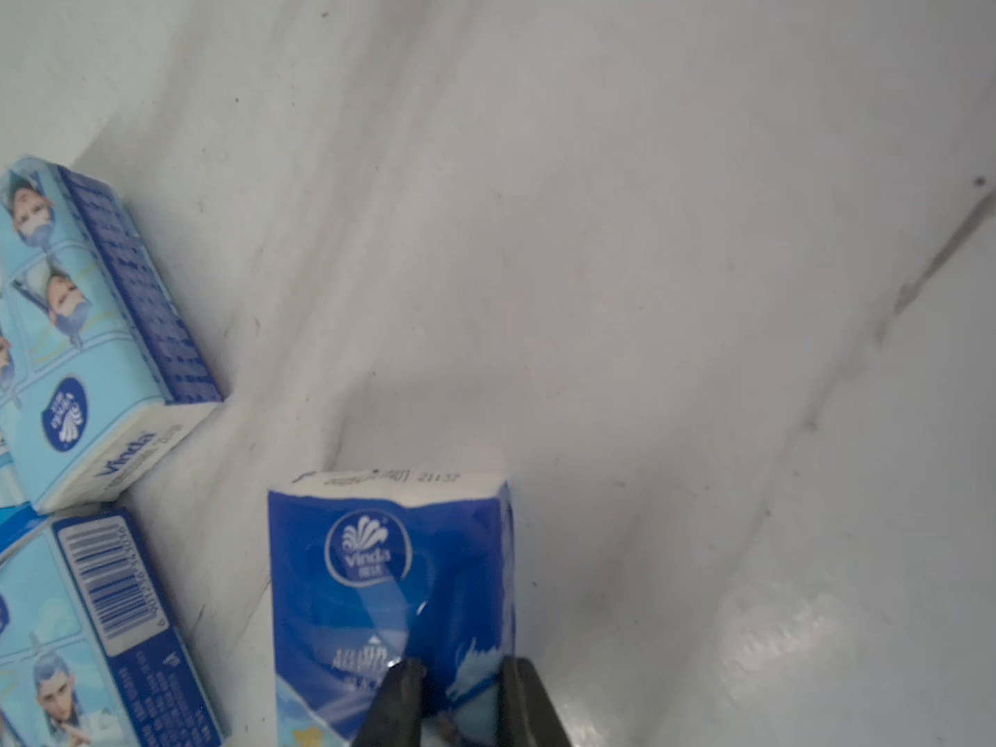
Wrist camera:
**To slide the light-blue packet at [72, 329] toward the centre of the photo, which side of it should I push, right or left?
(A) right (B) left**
B

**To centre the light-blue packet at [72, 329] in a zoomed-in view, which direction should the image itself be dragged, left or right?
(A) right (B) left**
A

